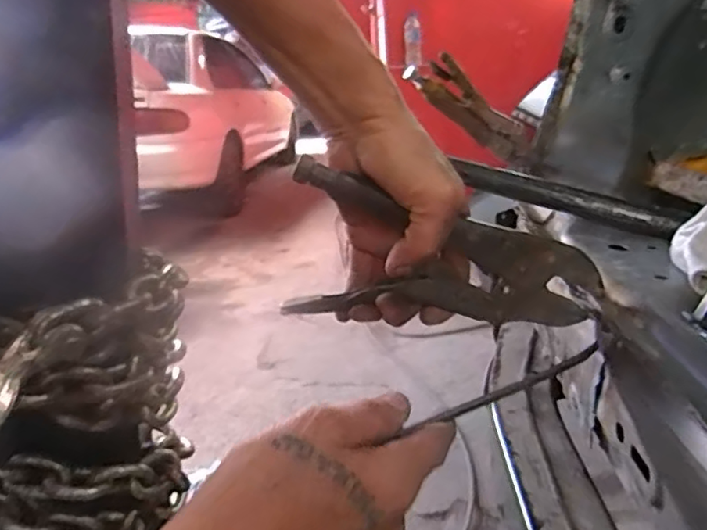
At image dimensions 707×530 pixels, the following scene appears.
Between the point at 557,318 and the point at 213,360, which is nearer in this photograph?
the point at 557,318

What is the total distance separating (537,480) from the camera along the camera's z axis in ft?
1.26

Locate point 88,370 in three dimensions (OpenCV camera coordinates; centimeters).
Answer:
(-17.6, 7.0, 39.8)

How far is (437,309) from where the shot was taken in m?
0.38

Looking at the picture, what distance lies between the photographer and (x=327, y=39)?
1.057 feet

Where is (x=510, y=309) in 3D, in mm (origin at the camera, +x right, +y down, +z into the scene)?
(104, 29, 381)

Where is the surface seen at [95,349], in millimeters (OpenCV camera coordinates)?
(-173, 56, 401)

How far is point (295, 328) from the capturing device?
7.850 ft

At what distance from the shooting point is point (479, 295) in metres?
0.38

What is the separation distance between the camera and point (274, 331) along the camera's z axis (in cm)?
241.0

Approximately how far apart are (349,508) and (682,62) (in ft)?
3.38

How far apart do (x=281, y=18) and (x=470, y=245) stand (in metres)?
0.17

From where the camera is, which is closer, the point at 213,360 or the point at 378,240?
the point at 378,240

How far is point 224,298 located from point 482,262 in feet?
8.27

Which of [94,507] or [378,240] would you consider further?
[94,507]

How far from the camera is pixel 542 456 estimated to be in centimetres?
40.5

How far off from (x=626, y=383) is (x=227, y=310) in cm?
238.2

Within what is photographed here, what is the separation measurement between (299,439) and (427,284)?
0.511ft

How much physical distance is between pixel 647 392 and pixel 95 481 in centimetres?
37.9

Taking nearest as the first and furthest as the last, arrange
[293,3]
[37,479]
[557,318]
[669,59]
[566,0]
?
[293,3]
[557,318]
[37,479]
[669,59]
[566,0]

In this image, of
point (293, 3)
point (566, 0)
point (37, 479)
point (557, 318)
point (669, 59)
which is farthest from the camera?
point (566, 0)

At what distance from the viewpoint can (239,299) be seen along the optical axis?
2735 millimetres

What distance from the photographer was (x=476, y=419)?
1572mm
